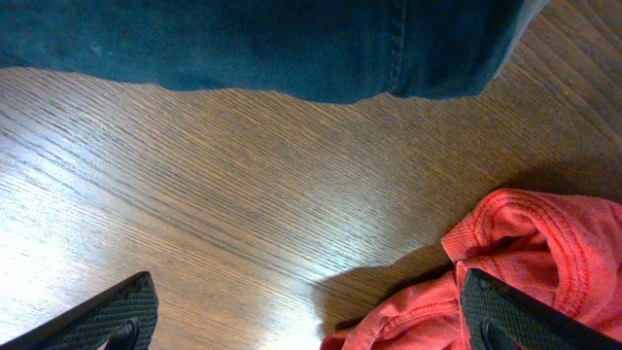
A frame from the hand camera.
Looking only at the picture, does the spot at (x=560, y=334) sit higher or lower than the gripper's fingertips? lower
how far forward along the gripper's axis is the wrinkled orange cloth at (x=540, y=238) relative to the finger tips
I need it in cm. 5.7
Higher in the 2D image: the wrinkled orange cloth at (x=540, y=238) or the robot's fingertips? the wrinkled orange cloth at (x=540, y=238)
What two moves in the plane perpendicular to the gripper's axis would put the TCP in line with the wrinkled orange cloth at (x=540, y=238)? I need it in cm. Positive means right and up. [+11.6, -2.6]
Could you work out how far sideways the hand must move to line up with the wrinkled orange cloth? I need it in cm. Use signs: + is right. +11.6
